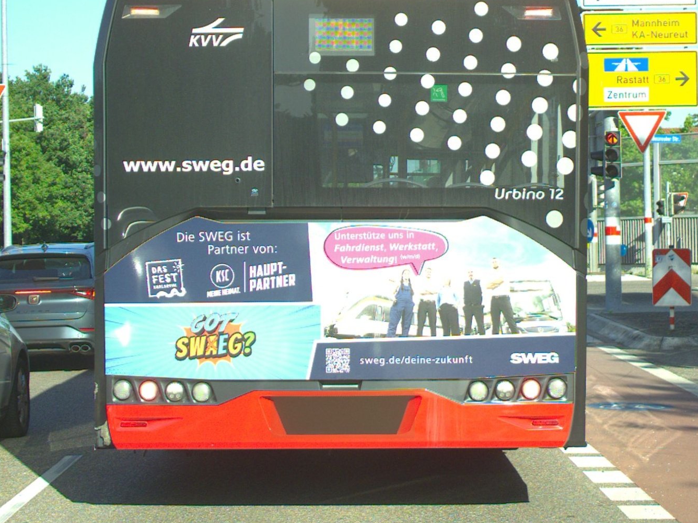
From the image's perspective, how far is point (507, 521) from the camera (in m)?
9.46

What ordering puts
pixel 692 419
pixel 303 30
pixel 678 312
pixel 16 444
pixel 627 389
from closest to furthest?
pixel 303 30 → pixel 16 444 → pixel 692 419 → pixel 627 389 → pixel 678 312

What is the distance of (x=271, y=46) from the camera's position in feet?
29.6

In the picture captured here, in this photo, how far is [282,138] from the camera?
902 cm

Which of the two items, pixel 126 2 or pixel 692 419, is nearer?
pixel 126 2

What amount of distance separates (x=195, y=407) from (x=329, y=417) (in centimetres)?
69

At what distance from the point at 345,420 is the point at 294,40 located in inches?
76.5

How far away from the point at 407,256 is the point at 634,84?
2223 centimetres

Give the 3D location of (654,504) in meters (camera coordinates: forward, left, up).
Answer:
(10.06, -1.72, -1.37)

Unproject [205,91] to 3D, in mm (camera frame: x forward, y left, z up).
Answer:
(9049, 727, 852)

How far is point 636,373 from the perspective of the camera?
62.3 feet

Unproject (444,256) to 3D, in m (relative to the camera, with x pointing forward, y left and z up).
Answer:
(9.04, -0.48, 0.03)

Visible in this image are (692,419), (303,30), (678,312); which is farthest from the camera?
(678,312)

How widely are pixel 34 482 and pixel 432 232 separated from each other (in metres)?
3.48

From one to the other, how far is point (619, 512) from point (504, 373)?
1.21m

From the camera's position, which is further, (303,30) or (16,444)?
(16,444)

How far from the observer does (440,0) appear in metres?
9.02

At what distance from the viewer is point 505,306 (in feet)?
29.8

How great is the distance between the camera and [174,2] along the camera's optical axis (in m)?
9.02

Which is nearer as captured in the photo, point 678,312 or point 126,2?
point 126,2

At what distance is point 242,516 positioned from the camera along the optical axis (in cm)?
959

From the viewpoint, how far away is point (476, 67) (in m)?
8.90

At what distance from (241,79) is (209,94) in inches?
7.3
